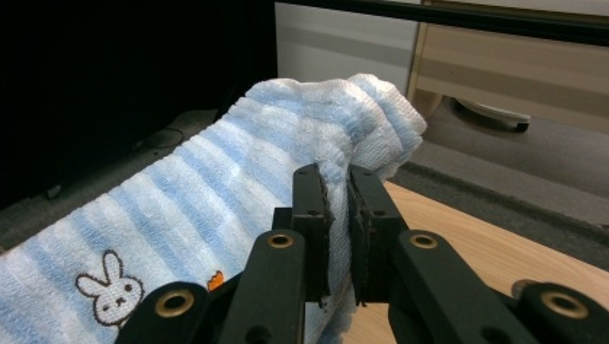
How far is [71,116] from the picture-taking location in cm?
123.4

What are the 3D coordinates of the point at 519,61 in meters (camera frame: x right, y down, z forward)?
(0.745, -0.382, 1.083)

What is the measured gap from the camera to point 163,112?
1537mm

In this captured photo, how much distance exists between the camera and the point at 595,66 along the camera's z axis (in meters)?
0.98

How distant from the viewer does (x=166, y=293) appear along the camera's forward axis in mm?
58

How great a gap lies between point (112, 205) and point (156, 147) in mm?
1580

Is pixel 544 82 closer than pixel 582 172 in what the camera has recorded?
Yes

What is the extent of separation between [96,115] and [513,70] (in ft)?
5.32

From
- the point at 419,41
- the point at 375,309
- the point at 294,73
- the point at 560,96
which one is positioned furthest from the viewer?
the point at 294,73

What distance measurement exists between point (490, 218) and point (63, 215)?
1701 millimetres

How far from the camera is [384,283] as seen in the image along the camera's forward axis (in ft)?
0.26

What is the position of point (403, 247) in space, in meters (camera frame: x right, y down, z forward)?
(0.021, 0.016, 0.067)

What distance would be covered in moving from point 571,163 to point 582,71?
1.890 ft

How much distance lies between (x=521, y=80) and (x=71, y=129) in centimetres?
171.5

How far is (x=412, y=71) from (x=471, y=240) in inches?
42.06

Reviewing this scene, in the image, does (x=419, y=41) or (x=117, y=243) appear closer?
(x=117, y=243)

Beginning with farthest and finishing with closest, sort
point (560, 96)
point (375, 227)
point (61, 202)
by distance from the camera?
point (61, 202)
point (560, 96)
point (375, 227)

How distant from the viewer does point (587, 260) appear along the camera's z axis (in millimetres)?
1075

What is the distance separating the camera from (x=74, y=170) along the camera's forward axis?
1351mm

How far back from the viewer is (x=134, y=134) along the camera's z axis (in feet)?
4.85

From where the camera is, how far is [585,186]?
1286 mm

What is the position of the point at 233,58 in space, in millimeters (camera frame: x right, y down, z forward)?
(-322, -514, 1428)
